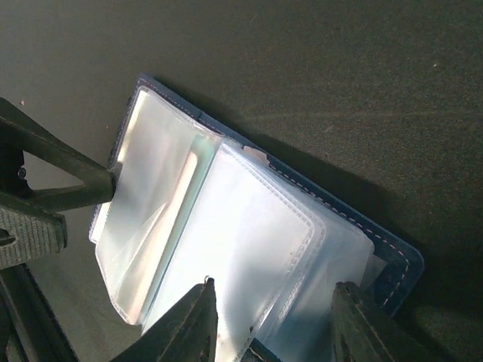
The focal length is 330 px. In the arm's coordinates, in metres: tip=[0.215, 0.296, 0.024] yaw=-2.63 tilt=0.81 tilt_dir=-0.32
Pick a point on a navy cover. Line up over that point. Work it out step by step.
Navy cover: pixel (403, 268)
Spot straight below the gripper: (274, 300)
Offset right in the picture ≈ 0.033 m
Offset up in the picture ≈ 0.009 m
Picture right, in the arm's axes = (cos(yaw), sin(yaw)) = (cos(-2.63), sin(-2.63)) = (-0.872, -0.490)
Picture up, in the arm's axes = (-sin(yaw), cos(yaw)) = (0.490, -0.872)
Move = offset right · picture right + offset up · picture up = 0.033 · (-0.872, -0.490) + 0.009 · (0.490, -0.872) = (-0.024, -0.024) m
Target = tip + move = (0.215, 0.296) + (-0.024, -0.024) = (0.191, 0.272) m
Distance to move = √((-0.024)² + (-0.024)²) = 0.034 m
Lined up before the move (within 0.02 m)? 0.034 ≥ 0.02, so no
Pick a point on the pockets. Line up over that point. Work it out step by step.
Pockets: pixel (242, 244)
Spot straight below the gripper: (274, 300)
Offset right in the picture ≈ -0.010 m
Offset up in the picture ≈ 0.016 m
Picture right, in the arm's axes = (cos(yaw), sin(yaw)) = (cos(-2.63), sin(-2.63)) = (-0.872, -0.490)
Picture up, in the arm's axes = (-sin(yaw), cos(yaw)) = (0.490, -0.872)
Move = offset right · picture right + offset up · picture up = -0.010 · (-0.872, -0.490) + 0.016 · (0.490, -0.872) = (0.017, -0.009) m
Target = tip + move = (0.215, 0.296) + (0.017, -0.009) = (0.232, 0.287) m
Distance to move = √(0.017² + (-0.009)²) = 0.019 m
Lined up before the move (within 0.02 m)? 0.019 < 0.02, so yes
